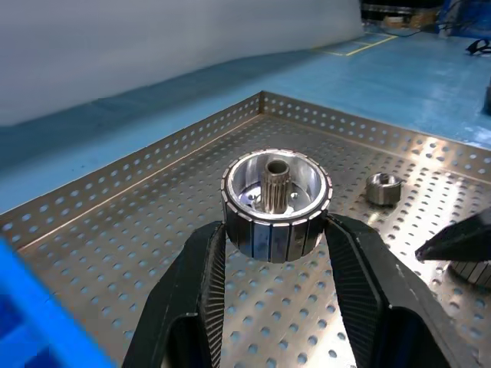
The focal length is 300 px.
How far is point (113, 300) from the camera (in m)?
0.230
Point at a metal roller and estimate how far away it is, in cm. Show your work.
Location: (277, 192)
Endpoints: (258, 259), (286, 150)
Apparent span = sqrt((286 - 258)^2 + (259 - 150)^2) = 113 px
True span: about 3.9 cm
Depth = focal length * true span / apparent span = 300 * 3.9 / 113 = 10.4 cm
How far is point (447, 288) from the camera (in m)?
0.237
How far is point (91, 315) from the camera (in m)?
0.220
